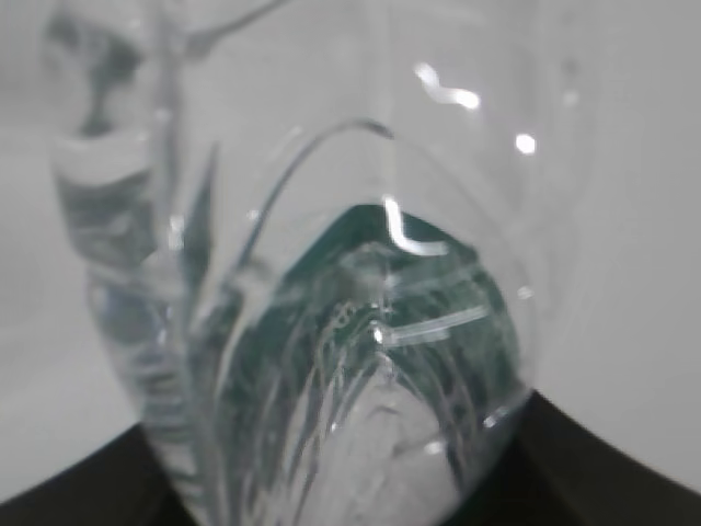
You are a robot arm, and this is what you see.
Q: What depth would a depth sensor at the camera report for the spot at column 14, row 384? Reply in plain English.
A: Maybe 21.0 cm.
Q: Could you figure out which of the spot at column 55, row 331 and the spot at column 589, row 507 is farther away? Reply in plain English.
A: That's the spot at column 55, row 331.
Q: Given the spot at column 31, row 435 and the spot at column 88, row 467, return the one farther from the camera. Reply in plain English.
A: It would be the spot at column 31, row 435.
